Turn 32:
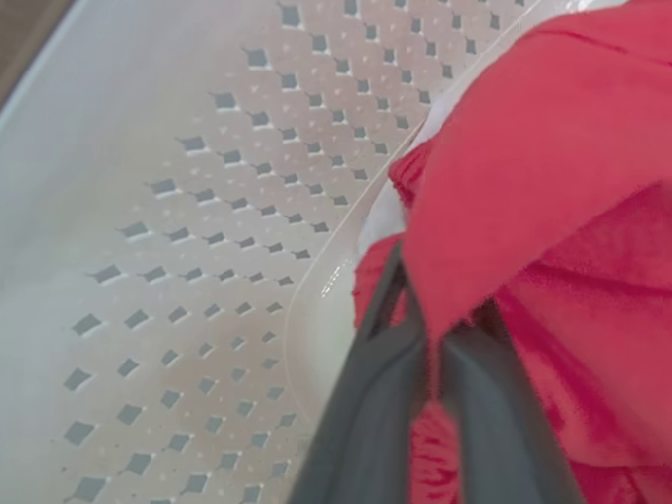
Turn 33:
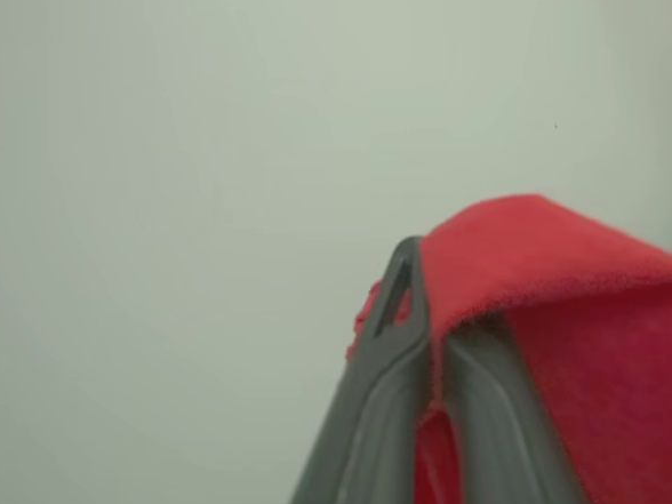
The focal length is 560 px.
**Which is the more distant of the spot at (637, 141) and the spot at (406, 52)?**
the spot at (637, 141)

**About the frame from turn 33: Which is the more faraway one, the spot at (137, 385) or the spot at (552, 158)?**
the spot at (552, 158)

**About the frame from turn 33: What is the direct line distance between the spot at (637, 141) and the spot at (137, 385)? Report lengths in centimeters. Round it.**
approximately 100cm

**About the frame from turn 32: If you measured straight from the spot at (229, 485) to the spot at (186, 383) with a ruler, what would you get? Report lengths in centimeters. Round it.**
approximately 4cm

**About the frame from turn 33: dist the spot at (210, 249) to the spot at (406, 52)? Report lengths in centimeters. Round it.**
approximately 44cm

